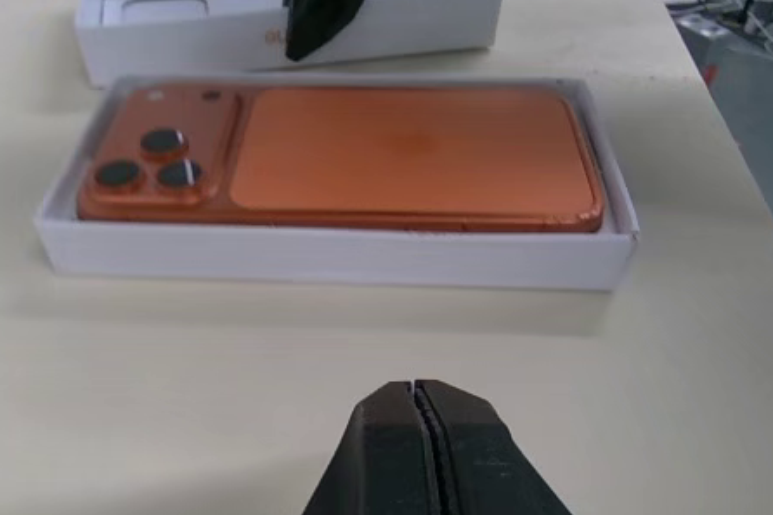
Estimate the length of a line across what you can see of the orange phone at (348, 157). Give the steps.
Real size ≈ 15.5 cm
Edges: (96, 155), (594, 160)
Size in the image = √((594 − 96)² + (160 − 155)²) = 498 px
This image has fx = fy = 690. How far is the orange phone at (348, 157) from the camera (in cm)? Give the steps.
Depth = focal length × real size / size in the image = 690 × 15.5 / 498 = 21.5 cm
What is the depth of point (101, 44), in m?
0.275
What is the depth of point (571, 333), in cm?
19.1
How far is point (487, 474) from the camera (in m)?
0.070
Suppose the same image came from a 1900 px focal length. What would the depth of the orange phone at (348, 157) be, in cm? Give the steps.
Depth = focal length × real size / size in the image = 1900 × 15.5 / 498 = 59.1 cm
